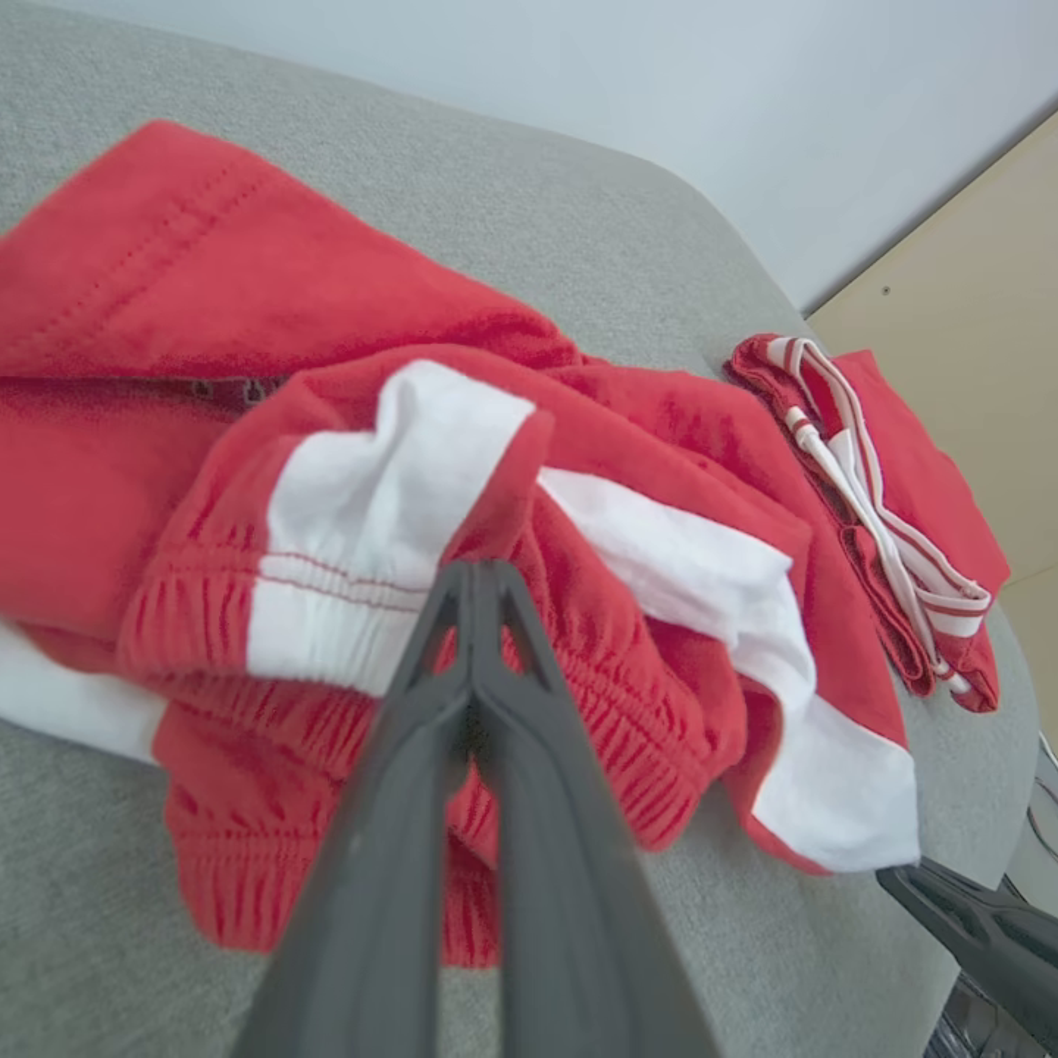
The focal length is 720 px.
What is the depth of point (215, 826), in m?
0.116
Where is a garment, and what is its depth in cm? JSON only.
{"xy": [149, 423], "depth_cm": 13.2}
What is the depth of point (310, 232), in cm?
13.9
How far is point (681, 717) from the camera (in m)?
0.126
